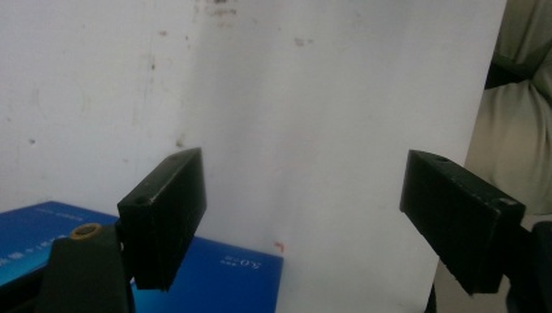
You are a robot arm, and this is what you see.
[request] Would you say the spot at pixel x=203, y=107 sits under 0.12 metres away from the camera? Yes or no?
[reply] No.
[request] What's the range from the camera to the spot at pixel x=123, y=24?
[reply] 0.260 metres.
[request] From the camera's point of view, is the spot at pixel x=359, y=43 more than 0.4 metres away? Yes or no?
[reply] No.
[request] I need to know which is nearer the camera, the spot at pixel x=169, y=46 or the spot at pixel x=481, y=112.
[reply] The spot at pixel x=169, y=46.
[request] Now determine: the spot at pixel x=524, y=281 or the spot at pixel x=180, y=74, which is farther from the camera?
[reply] The spot at pixel x=180, y=74.
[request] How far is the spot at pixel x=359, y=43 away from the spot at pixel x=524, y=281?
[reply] 0.220 metres.
